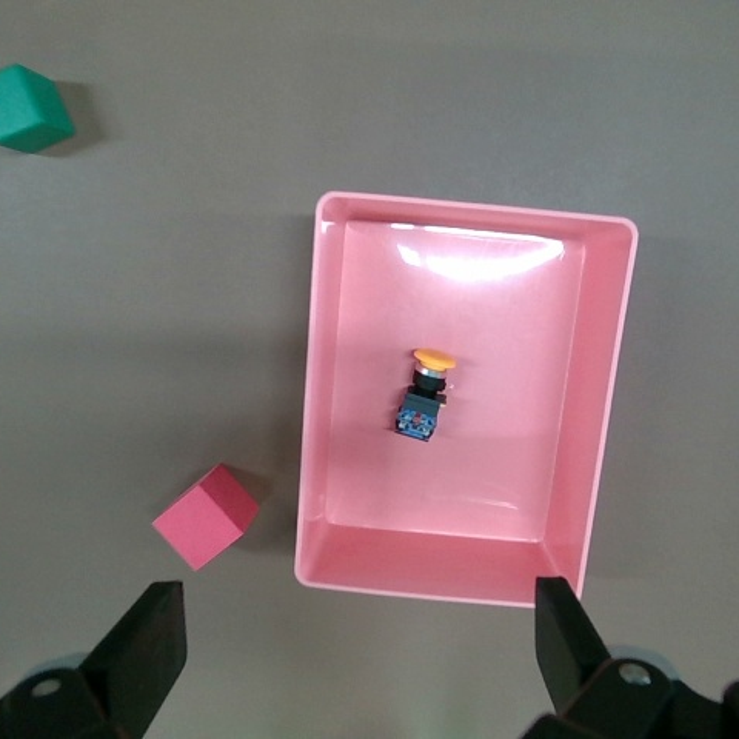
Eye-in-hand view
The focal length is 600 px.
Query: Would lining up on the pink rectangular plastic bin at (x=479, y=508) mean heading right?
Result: yes
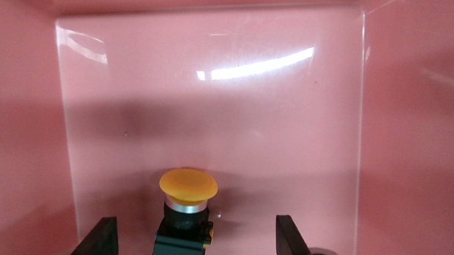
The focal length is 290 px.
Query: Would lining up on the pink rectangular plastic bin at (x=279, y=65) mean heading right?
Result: yes
